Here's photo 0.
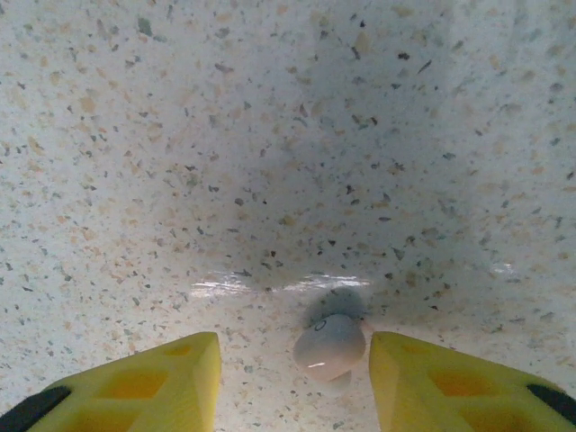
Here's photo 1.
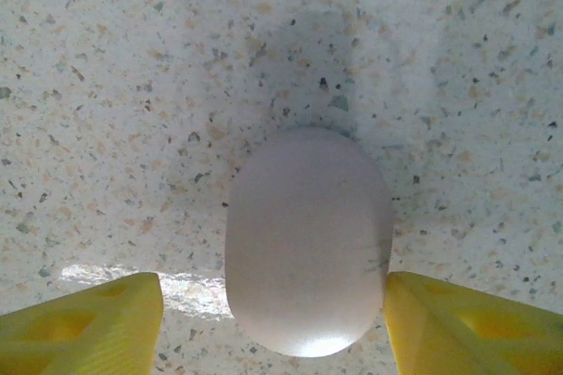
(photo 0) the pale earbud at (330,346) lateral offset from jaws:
Right by 1.0 centimetres.
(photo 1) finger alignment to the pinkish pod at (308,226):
Right by 0.8 centimetres, then up by 1.9 centimetres.
